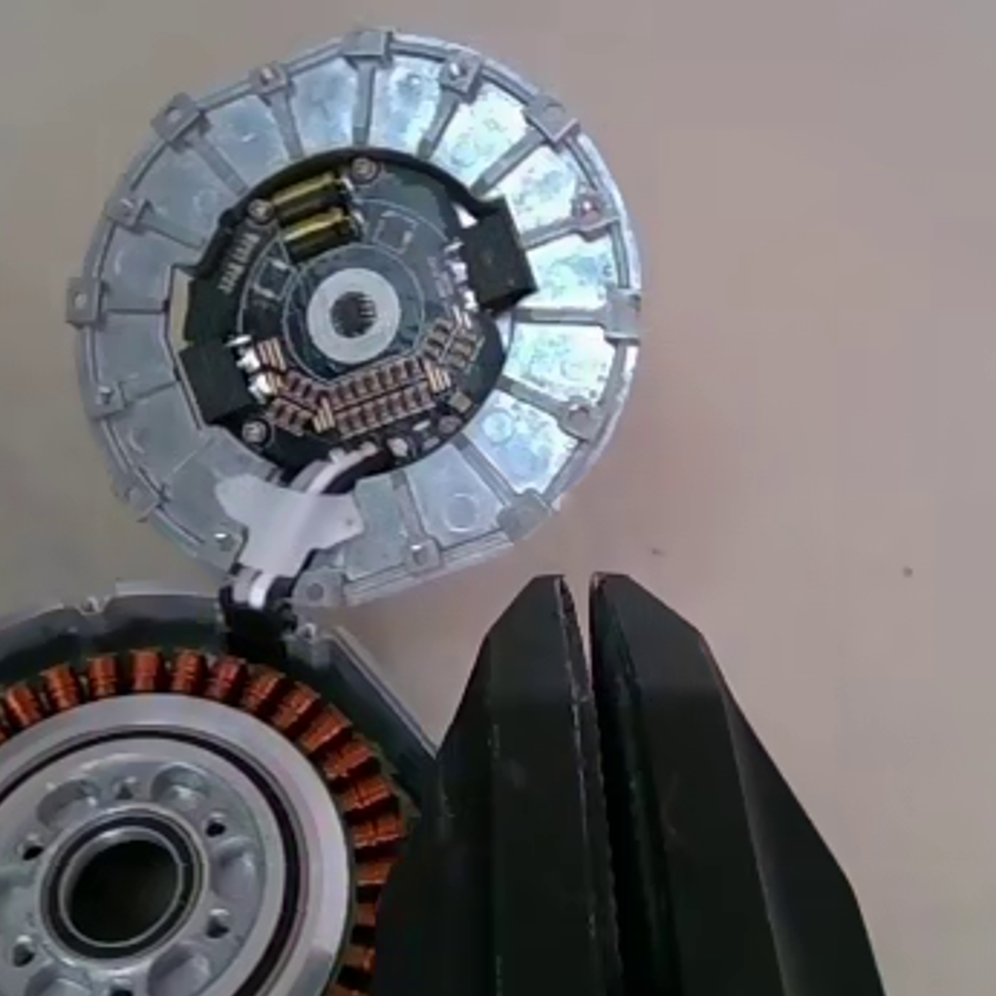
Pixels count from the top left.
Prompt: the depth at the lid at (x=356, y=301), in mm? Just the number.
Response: 179

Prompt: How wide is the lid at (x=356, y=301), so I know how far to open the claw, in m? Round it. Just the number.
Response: 0.09

